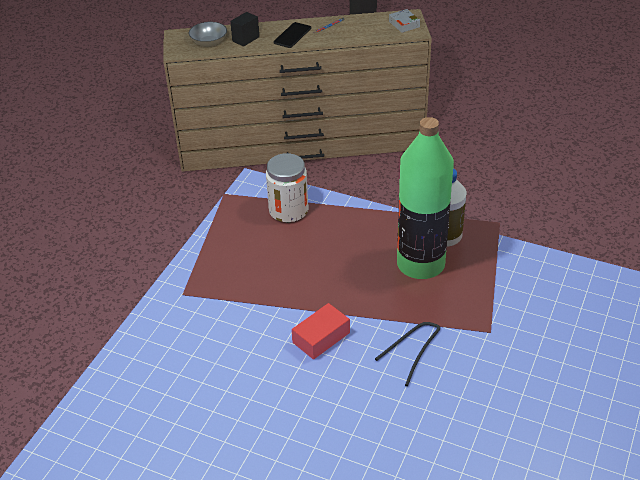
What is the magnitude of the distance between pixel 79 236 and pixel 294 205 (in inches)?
57.45

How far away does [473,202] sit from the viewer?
3124mm

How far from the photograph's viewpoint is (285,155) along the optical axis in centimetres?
179.1

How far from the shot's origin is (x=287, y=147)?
3.254 meters

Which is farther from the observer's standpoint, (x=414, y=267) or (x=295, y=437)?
(x=414, y=267)

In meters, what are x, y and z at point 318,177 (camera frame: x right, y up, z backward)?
(-0.005, 0.213, -3.242)

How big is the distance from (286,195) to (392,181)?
148.0 cm

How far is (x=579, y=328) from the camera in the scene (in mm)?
1609

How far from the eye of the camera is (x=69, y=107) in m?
3.592

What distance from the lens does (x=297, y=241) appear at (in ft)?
5.859

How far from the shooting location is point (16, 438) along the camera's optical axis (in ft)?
8.161

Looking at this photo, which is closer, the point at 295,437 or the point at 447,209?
the point at 295,437

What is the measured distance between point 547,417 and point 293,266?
1.736 ft

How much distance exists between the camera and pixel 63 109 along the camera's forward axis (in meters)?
3.584

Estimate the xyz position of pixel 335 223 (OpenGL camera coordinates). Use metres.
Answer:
(0.030, 0.032, -1.820)

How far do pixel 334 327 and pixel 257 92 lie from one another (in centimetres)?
165.1

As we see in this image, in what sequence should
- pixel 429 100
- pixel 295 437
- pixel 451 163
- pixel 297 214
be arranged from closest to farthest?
1. pixel 295 437
2. pixel 451 163
3. pixel 297 214
4. pixel 429 100

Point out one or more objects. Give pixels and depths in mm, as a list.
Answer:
- block (320, 331): 1573 mm
- bottle (424, 203): 1583 mm
